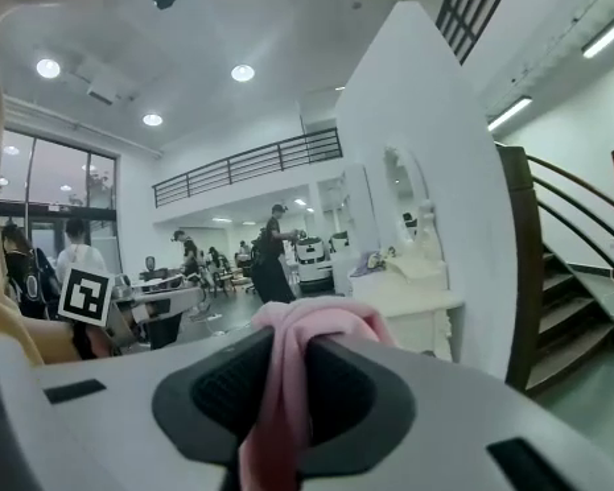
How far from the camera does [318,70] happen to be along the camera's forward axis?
4.421 metres

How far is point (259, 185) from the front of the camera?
5105 mm

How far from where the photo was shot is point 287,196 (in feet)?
18.050

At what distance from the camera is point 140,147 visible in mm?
5094

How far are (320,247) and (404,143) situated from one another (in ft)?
10.244

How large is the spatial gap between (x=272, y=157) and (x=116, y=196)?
5.223 meters

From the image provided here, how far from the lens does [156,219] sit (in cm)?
598.2

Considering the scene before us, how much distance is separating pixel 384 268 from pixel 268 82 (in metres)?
5.862

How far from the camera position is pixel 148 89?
3.594 meters

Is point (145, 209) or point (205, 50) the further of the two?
point (145, 209)

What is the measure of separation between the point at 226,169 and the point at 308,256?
12.076 ft

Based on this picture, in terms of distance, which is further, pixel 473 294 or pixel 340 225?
pixel 340 225

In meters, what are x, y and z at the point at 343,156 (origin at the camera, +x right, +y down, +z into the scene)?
(0.923, -2.153, 4.561)

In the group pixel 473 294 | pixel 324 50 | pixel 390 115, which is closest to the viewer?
pixel 473 294

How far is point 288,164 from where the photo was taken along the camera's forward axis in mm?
5013

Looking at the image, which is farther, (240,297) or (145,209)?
(145,209)

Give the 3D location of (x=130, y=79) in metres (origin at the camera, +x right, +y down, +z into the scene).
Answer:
(-4.657, -4.362, 3.087)

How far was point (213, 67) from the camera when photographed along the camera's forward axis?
12.195ft

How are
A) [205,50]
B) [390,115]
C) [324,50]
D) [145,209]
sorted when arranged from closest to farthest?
[390,115]
[205,50]
[324,50]
[145,209]

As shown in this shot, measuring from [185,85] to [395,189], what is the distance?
6.173 metres

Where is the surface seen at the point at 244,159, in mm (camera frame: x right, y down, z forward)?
(-1761, -2471, 5226)

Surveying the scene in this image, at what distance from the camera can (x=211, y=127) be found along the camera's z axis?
550.2 centimetres

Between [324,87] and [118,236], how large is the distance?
7850 mm
